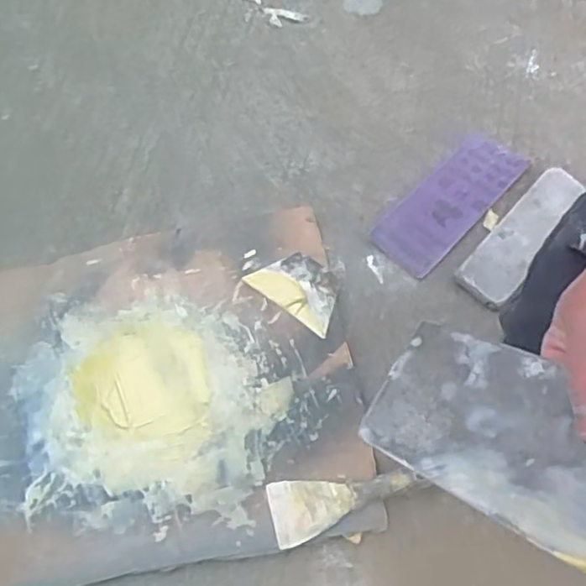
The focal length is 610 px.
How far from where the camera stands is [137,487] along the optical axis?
742 mm

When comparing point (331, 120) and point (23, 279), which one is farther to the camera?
point (331, 120)

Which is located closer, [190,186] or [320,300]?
[320,300]

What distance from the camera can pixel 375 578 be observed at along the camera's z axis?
70.5 cm

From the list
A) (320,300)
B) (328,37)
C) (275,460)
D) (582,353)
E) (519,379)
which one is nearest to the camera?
(582,353)

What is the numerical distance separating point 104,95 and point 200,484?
0.66 m

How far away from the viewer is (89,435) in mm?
766

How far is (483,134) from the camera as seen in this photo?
0.95 metres

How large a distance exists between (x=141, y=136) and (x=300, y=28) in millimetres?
337

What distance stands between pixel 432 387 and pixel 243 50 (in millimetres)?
842

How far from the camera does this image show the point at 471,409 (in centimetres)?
35.0

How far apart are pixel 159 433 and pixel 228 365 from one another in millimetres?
120

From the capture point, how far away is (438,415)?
0.36 m

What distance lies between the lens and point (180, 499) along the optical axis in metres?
0.73

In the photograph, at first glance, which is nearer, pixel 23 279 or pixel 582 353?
pixel 582 353

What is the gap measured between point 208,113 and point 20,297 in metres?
0.41

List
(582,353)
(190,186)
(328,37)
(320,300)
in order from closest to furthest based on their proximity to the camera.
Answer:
(582,353)
(320,300)
(190,186)
(328,37)

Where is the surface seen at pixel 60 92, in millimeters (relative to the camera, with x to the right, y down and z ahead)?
(-387, -334, 1025)

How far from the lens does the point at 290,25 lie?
3.500 ft

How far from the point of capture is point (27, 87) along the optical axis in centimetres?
104.4

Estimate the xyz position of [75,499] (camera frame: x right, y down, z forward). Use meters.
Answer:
(-0.262, 0.249, 0.742)

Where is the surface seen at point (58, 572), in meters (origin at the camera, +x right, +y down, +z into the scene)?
(-0.273, 0.325, 0.714)

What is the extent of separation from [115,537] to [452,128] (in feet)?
2.48
